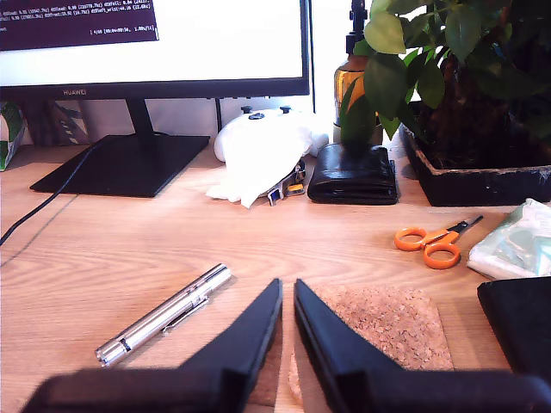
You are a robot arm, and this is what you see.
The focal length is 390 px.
(1) Depth estimate for the spot at pixel (58, 169), please. (in millimetres) Return JSON.
Solution: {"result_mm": 551}
(2) Going by depth from the camera, is the spot at pixel (209, 185) the nearer one relative to the spot at pixel (182, 145)? Return JSON.
Solution: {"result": true}
(3) Looking at this photo, what's the depth of the spot at pixel (276, 180)? (in millimetres) Return JSON.
Solution: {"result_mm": 435}
(4) What's the distance to the spot at pixel (407, 354) from the camera position? (in millimetres) Return JSON.
Solution: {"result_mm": 251}
(5) From this vantage point, how far off is the spot at pixel (303, 27)? (in millimetres) Return JSON.
Solution: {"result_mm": 374}
(6) how far is it the spot at pixel (58, 169) to the spot at pixel (407, 354)
(in millimetres) Return JSON.
Solution: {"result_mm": 514}
(7) From where this photo was taken, how far away is the spot at pixel (442, 244)? (in millimetres) Return JSON.
Solution: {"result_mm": 333}
(8) Say how far the spot at pixel (182, 145) is from the spot at pixel (303, 27). (in millimetres) Return JSON.
Solution: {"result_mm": 292}
